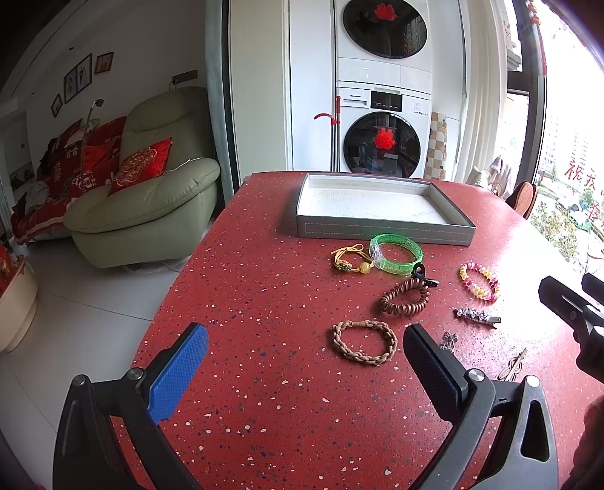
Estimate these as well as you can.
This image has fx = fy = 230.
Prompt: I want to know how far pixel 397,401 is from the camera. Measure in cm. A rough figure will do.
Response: 15 centimetres

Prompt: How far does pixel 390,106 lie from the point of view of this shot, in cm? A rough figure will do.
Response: 109 centimetres

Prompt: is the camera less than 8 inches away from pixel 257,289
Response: no

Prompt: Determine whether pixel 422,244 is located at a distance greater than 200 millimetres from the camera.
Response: yes

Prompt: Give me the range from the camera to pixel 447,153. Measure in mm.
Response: 1342 millimetres

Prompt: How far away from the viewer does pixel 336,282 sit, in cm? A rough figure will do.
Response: 27 centimetres

